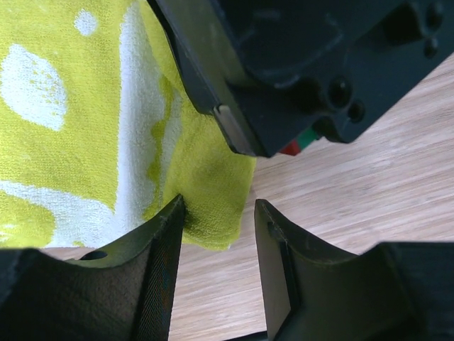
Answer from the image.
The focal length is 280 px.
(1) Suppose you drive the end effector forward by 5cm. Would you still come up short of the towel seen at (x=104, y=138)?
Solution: no
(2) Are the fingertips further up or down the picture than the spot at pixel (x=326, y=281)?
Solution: up
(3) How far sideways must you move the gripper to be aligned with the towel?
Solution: left by 6cm
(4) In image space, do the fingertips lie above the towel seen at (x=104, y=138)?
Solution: no
